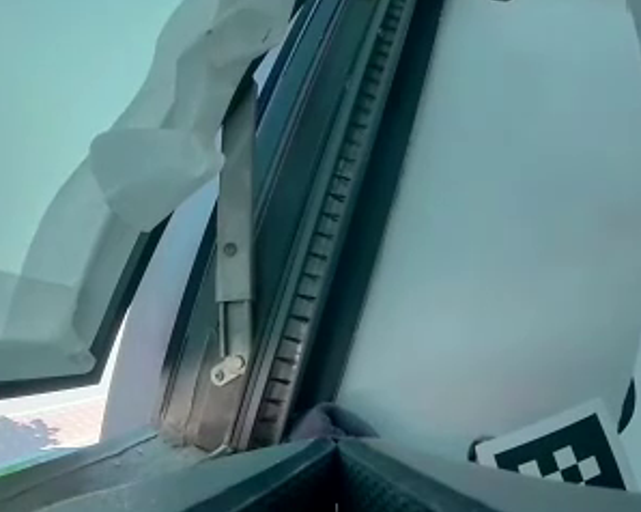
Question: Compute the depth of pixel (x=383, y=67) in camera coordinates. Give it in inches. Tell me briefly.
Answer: From where the picture was taken, pixel (x=383, y=67) is about 10.5 inches away.

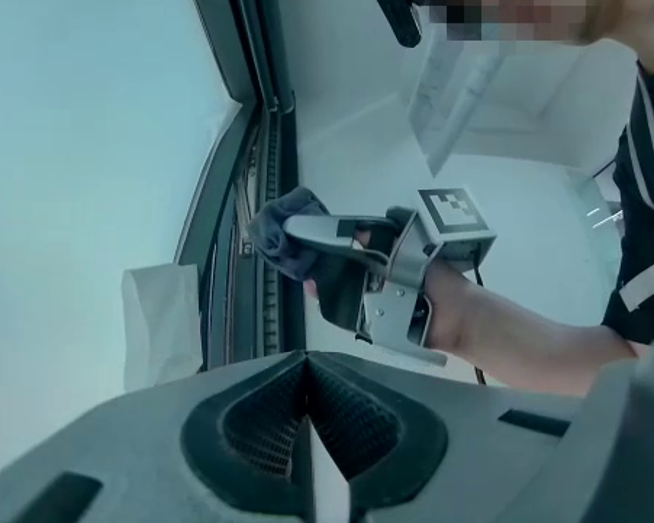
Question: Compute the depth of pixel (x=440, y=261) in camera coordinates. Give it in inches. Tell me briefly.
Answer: From where the picture was taken, pixel (x=440, y=261) is about 7.1 inches away.

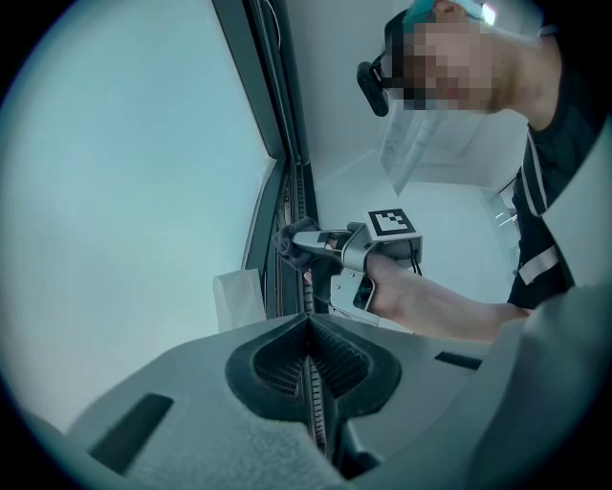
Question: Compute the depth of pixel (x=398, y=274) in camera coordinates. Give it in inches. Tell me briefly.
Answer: From where the picture was taken, pixel (x=398, y=274) is about 5.8 inches away.

